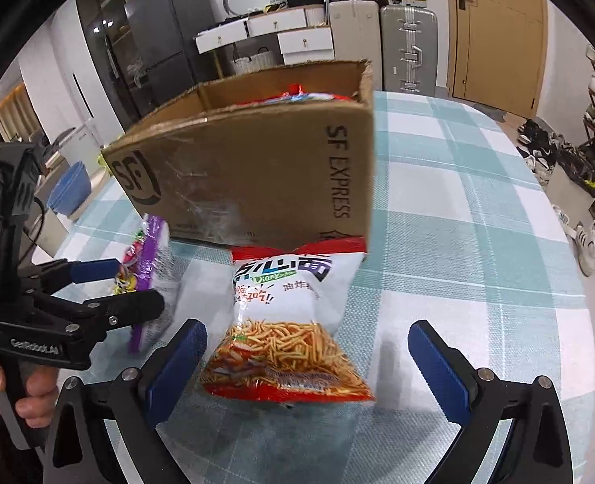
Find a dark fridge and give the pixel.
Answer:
[152,45]

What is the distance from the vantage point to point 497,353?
0.110m

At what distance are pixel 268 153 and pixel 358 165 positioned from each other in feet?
0.142

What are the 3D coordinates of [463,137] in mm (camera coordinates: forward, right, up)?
(278, 243, 159)

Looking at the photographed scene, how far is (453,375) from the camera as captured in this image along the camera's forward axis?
0.062 meters

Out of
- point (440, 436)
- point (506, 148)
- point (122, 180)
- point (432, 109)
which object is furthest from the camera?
point (432, 109)

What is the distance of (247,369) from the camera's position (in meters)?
0.101

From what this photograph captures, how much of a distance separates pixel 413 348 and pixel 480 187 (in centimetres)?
21.2

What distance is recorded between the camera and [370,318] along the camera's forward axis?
5.86 inches

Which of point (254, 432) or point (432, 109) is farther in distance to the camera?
point (432, 109)

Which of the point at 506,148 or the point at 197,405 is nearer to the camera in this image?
the point at 197,405

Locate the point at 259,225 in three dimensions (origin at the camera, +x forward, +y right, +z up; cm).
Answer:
(16.4, -2.6, 1.1)

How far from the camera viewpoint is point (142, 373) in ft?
0.206

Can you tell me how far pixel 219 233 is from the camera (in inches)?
7.48

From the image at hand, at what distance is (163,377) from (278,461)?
0.308ft

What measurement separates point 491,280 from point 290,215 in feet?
0.524

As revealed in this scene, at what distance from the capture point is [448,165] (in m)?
0.238

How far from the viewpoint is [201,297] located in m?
0.182
